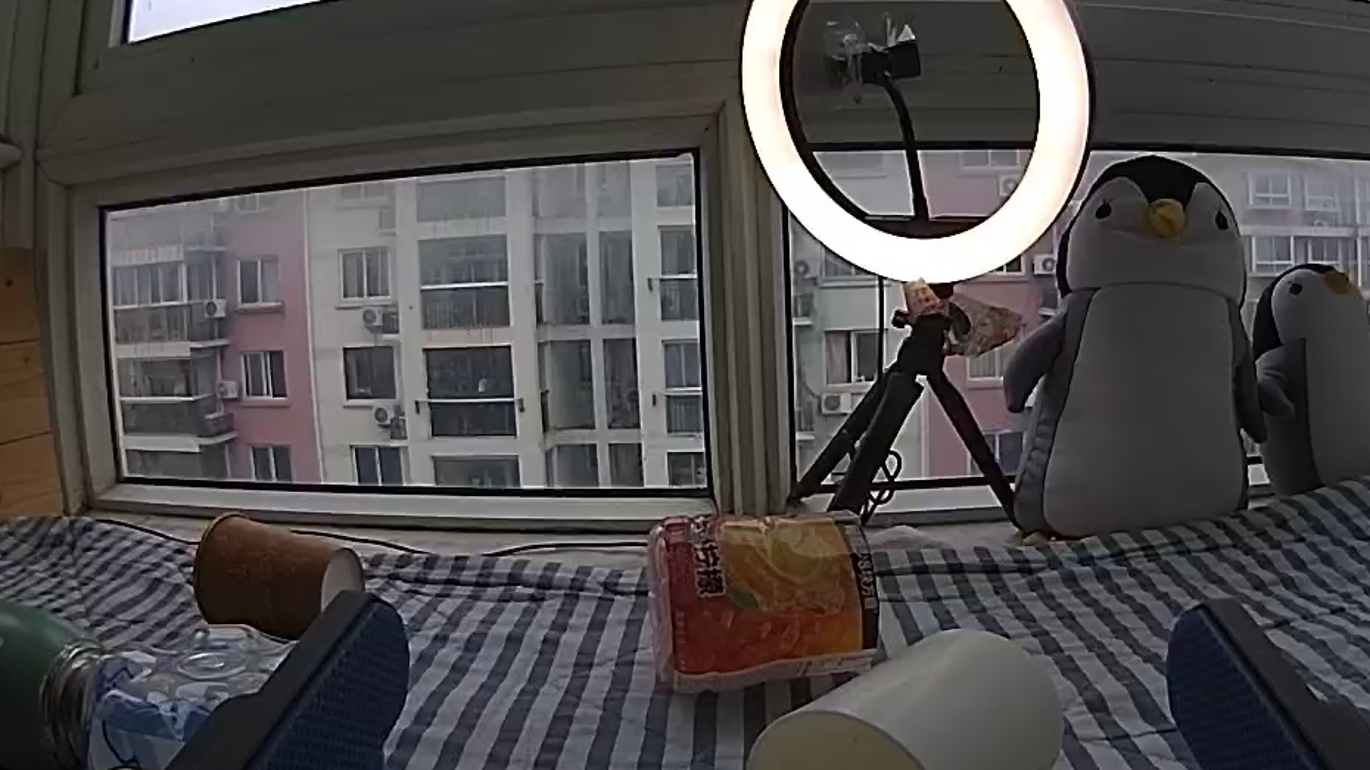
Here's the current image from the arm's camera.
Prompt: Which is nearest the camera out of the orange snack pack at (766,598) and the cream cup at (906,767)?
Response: The cream cup is in front.

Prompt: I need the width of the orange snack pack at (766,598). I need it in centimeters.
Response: About 10.0 centimeters.

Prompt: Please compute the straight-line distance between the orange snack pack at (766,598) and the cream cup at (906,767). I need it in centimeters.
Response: 16.4 centimeters

